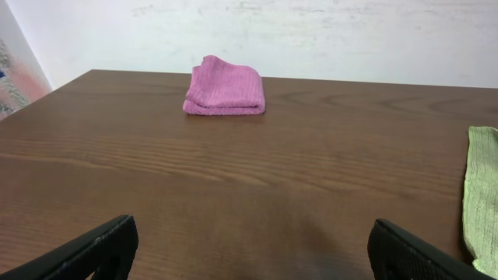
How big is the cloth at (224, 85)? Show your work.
Actual span ≈ 13.5 cm
Opposite edges: (191, 85), (261, 85)
Apparent span = 261 − 191 = 70 px
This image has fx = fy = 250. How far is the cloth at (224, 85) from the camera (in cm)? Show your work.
Depth = focal length × actual span / apparent span = 250 × 13.5 / 70 = 48.2 cm
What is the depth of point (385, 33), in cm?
55.6
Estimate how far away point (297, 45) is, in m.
0.603
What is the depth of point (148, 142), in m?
0.409
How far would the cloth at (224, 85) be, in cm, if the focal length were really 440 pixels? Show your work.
Depth = focal length × actual span / apparent span = 440 × 13.5 / 70 = 84.9 cm
